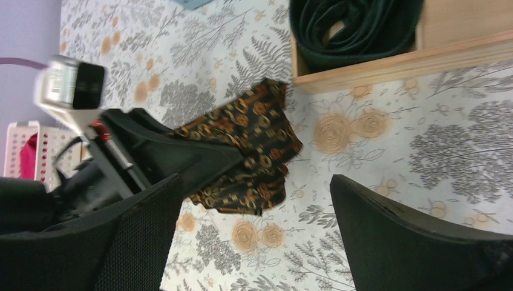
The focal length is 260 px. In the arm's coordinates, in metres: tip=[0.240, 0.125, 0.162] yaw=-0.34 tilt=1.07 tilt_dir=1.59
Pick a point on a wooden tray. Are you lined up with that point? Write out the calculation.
Wooden tray: at (480, 19)
Where the gripper would land if lowered straight down: (338, 176)
Gap right in the picture ≈ 0.126 m
Gap up in the picture ≈ 0.133 m
Picture right, in the arm's axes = (cos(yaw), sin(yaw)) = (cos(-0.34), sin(-0.34)) = (0.943, -0.333)
Picture up, in the arm's axes = (-sin(yaw), cos(yaw)) = (0.333, 0.943)
Move = gap right · picture right + gap up · picture up = 0.126 · (0.943, -0.333) + 0.133 · (0.333, 0.943) = (0.163, 0.083) m
Goal = tip + move = (0.240, 0.125) + (0.163, 0.083) = (0.403, 0.208) m
Length of the move = √(0.163² + 0.083²) = 0.183 m
Lined up (within 0.02 m)? 0.183 ≥ 0.02, so no
